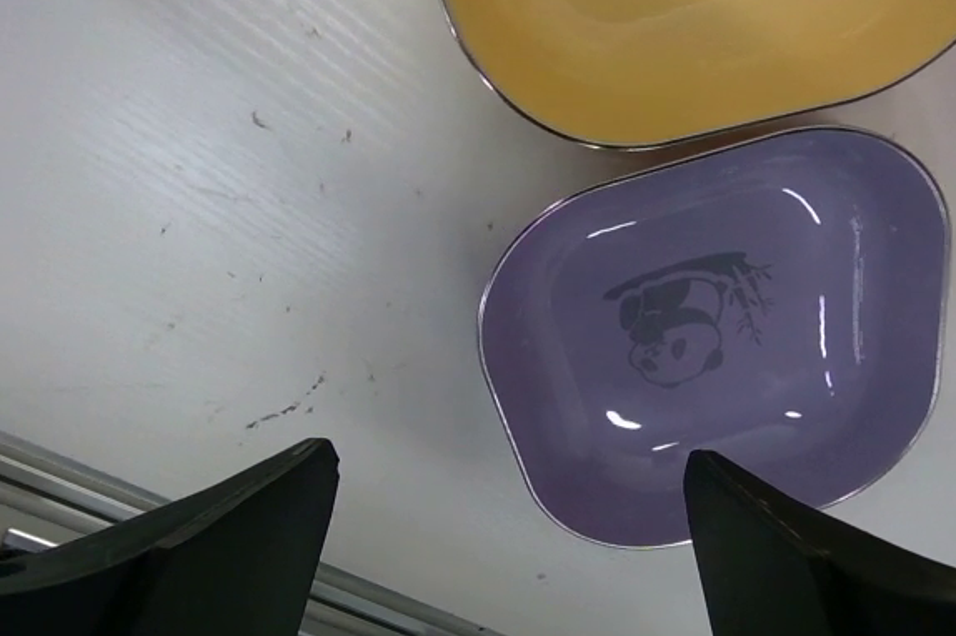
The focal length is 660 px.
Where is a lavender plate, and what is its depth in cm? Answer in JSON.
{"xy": [738, 302], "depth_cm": 23.2}
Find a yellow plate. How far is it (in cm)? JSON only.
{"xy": [623, 62], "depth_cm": 18.3}
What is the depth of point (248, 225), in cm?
21.0
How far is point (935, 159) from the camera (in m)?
0.211
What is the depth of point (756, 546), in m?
0.099
